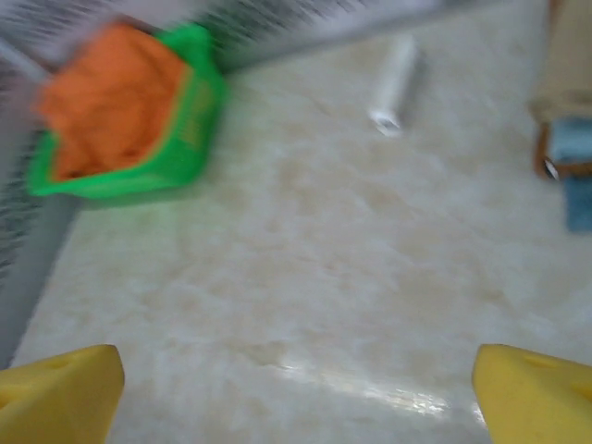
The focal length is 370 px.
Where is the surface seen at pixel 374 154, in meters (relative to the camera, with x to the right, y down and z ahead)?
(0.088, -0.080, 0.410)

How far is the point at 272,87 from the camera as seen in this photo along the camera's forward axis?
21.79 inches

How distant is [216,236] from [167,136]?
0.467 feet

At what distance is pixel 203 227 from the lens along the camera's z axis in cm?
50.4

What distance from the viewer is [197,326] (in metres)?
0.439

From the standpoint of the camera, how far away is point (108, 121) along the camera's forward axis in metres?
0.645

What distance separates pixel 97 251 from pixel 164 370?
28.6 centimetres

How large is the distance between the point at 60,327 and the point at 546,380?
67.8cm

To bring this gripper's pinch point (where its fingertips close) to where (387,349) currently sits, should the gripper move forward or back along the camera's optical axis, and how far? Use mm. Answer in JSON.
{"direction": "forward", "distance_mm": 227}

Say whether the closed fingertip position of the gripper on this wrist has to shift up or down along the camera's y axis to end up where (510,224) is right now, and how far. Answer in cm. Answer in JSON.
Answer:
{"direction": "up", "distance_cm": 3.7}

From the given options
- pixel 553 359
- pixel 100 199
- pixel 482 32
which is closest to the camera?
pixel 553 359

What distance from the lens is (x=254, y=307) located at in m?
0.408

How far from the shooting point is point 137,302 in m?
0.511

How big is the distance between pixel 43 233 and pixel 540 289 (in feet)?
2.705

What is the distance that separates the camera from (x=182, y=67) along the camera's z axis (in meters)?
0.593

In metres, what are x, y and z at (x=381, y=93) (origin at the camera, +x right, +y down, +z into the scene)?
(0.092, -0.142, 0.390)

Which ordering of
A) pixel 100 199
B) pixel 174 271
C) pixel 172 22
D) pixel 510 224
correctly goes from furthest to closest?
pixel 100 199, pixel 172 22, pixel 174 271, pixel 510 224

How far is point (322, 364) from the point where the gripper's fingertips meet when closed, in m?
0.269

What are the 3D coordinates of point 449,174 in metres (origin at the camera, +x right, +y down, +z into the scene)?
(0.150, -0.051, 0.356)

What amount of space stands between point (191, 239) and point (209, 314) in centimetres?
11.9

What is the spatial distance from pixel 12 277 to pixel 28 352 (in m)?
0.166

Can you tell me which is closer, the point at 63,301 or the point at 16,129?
the point at 63,301

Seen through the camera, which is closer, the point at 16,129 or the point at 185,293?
the point at 185,293

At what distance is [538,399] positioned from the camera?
0.071 m

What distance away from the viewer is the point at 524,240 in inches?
11.79

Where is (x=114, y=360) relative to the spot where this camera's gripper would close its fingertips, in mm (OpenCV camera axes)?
(-46, -2, -3)

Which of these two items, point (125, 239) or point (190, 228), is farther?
point (125, 239)
